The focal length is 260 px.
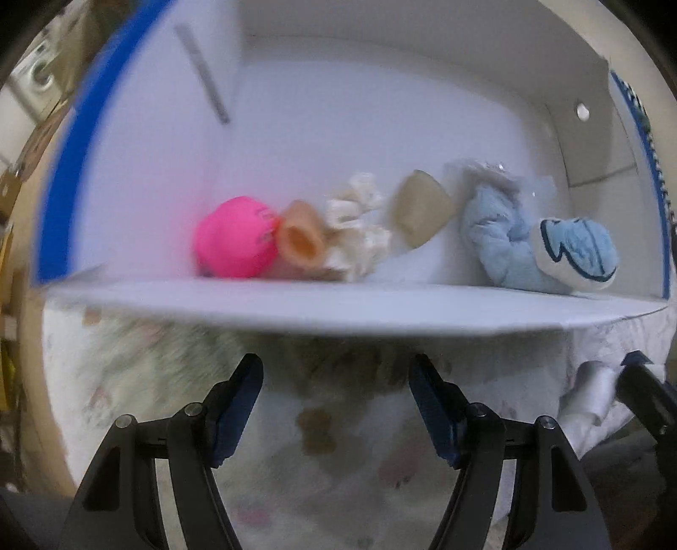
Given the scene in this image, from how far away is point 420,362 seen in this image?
0.348ft

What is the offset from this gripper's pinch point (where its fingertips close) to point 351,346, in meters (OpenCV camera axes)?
(0.009, -0.003, 0.008)

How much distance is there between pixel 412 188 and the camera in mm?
149

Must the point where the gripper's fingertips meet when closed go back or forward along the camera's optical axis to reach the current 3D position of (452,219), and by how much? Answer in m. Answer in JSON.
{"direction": "forward", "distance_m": 0.028}

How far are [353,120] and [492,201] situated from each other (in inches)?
4.14

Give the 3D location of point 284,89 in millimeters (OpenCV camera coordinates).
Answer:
(-37, -143, 145)

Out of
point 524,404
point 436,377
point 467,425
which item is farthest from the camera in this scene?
point 524,404

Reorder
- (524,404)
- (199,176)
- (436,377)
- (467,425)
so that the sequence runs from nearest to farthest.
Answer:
(467,425) < (436,377) < (199,176) < (524,404)

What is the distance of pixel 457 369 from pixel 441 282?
0.055 m

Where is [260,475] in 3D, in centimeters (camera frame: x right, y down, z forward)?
(-4.2, 10.4, 11.3)

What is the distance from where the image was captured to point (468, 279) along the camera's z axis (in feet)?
0.516

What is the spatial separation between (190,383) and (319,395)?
0.238 ft

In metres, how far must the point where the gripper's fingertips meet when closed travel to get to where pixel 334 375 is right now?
0.012

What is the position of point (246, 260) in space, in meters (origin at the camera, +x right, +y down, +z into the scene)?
(-0.042, -0.013, 0.118)

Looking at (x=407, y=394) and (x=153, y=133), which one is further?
(x=407, y=394)

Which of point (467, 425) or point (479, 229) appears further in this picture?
point (479, 229)

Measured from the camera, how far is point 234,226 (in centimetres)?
11.1

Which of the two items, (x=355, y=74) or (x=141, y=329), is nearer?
(x=141, y=329)

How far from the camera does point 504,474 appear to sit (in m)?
0.127

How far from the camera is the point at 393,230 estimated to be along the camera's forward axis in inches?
6.00

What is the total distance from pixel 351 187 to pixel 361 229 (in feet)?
0.062

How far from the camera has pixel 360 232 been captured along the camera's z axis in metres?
0.111

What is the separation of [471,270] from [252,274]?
13.7cm

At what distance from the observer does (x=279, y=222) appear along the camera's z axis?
0.363 feet

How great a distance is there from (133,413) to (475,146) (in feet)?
1.004

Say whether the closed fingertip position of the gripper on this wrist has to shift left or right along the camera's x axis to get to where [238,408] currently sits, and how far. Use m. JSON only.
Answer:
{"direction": "left", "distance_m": 0.035}

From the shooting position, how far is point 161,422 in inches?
2.60
